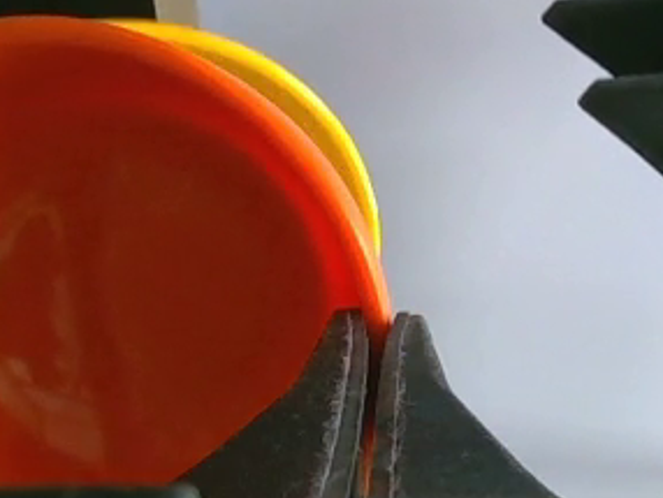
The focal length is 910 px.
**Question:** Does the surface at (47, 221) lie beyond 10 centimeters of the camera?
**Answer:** yes

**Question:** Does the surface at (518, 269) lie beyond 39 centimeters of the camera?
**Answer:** yes

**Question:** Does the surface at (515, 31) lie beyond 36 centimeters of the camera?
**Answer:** yes

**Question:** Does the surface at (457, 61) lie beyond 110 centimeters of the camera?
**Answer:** no

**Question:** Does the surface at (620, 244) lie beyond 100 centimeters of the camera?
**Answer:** no

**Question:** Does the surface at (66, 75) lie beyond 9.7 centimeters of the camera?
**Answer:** yes

